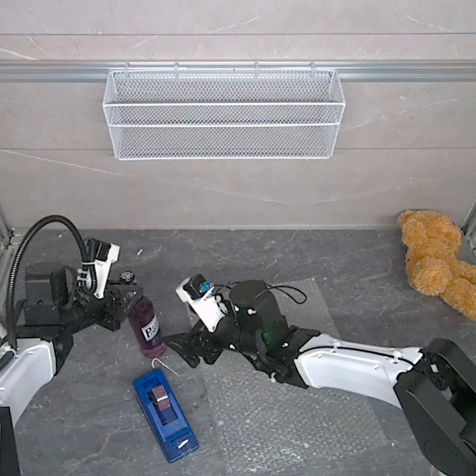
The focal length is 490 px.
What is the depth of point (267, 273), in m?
1.15
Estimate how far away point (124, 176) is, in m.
1.15
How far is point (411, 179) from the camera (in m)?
1.16
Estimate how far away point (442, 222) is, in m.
1.10
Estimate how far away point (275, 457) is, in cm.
87.0
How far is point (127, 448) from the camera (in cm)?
88.9
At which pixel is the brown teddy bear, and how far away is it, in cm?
(436, 271), 94.9 cm
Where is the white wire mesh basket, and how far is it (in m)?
(291, 128), 1.006 m
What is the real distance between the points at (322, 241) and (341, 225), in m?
0.09
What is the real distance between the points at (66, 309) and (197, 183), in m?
0.53
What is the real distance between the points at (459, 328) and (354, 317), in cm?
22.3
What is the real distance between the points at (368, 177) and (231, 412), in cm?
63.5
